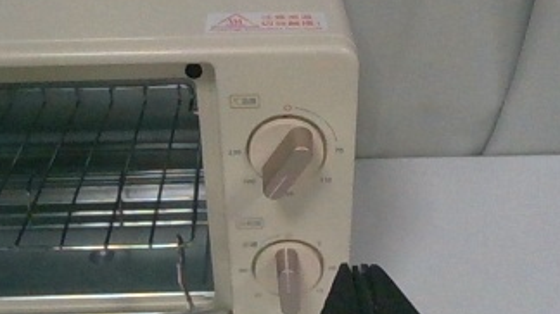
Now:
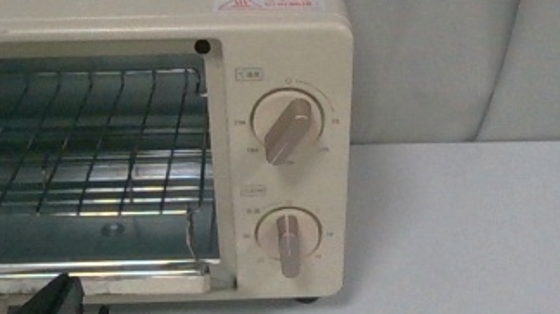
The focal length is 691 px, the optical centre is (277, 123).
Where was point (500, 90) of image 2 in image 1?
[510, 103]
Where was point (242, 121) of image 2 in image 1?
[238, 151]
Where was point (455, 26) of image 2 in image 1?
[464, 36]
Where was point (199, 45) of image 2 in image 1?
[190, 69]
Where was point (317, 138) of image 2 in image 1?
[318, 169]
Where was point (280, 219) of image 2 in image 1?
[279, 254]
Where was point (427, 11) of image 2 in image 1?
[435, 20]
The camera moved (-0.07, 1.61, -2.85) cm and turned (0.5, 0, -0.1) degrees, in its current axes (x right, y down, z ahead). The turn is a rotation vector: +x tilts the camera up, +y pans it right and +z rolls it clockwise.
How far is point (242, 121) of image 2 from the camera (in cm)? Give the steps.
Match in image 1: (238, 151)
Lens distortion: small
With the camera's turn undone = (238, 151) rotated by (-0.5, 0, 0.1) degrees = (238, 157)
Disparity in y = 157 - 121 = 36 px
Pixels from centre = 157 - 123 = 34 px
Depth = (focal length × move down - pixels from centre × move ahead) / disparity = (691 × 1.61 - 34 × (-2.85)) / 36 = (1112.51 - (-96.9)) / 36 = 1209.41 / 36 = 33.6 cm
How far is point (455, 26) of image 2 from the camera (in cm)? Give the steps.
Match in image 1: (464, 36)
Lens distortion: small
With the camera's turn undone = (464, 36) rotated by (-0.5, 0, 0.1) degrees = (464, 42)
Disparity in y = 42 - 26 = 16 px
Pixels from centre = 42 - 123 = -81 px
Depth = (focal length × move down - pixels from centre × move ahead) / disparity = (691 × 1.61 - (-81) × (-2.85)) / 16 = (1112.51 - 230.85) / 16 = 881.66 / 16 = 55.1 cm
